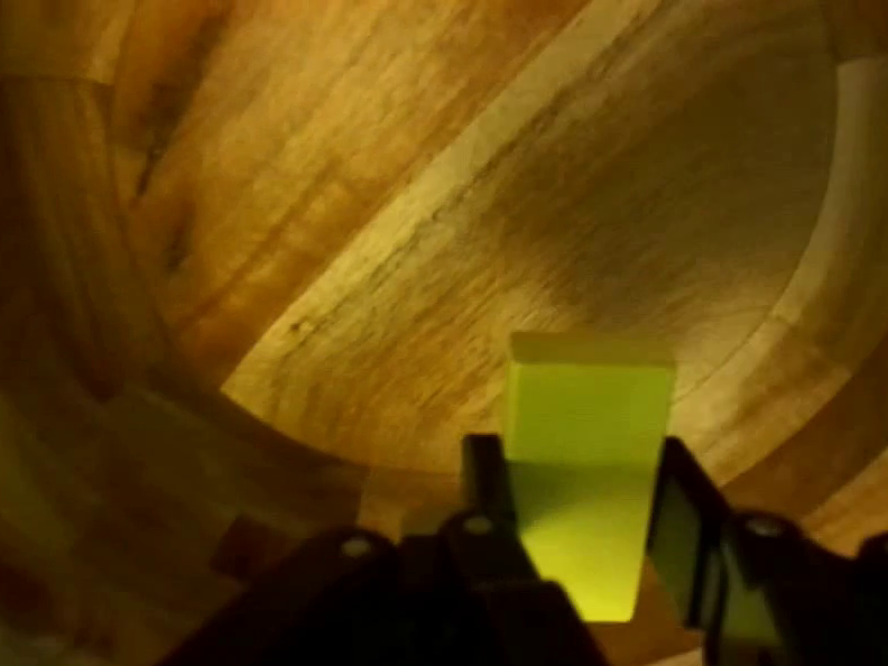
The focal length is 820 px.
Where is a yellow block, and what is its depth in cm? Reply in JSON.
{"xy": [591, 382], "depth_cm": 15.1}
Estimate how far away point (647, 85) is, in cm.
20.3
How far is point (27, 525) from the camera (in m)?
0.20
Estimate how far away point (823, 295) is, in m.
0.23
